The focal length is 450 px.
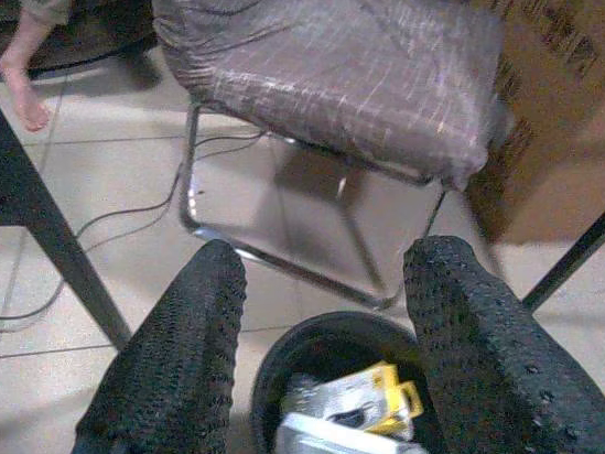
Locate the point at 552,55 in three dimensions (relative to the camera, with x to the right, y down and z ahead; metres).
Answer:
(0.419, -0.288, 0.764)

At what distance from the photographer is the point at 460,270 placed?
0.261 feet

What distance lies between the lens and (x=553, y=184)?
0.816 meters

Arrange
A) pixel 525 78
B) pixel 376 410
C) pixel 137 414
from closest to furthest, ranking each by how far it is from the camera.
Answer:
pixel 137 414 < pixel 376 410 < pixel 525 78

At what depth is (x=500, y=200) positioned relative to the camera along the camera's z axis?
3.018 feet

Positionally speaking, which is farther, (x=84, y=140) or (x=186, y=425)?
(x=84, y=140)

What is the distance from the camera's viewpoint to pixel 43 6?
3.125 feet

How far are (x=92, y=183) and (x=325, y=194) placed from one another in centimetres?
50.9

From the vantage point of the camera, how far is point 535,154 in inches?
32.31

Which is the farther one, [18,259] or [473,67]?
[18,259]

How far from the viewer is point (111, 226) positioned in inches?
35.43

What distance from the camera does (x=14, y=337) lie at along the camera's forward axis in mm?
756

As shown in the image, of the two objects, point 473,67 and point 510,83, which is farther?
point 510,83

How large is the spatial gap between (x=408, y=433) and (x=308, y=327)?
179 mm

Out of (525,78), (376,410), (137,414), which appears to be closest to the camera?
(137,414)

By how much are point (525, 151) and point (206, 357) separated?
0.902 meters

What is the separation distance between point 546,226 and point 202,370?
1003 mm

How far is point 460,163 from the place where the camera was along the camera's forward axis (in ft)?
1.796

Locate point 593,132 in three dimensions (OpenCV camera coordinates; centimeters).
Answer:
(45.9, -14.9, 72.0)

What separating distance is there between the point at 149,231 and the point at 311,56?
493mm

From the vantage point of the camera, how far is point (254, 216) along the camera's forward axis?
3.132ft

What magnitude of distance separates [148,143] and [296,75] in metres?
0.564

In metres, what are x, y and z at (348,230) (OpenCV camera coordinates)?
(0.097, 0.009, 0.961)
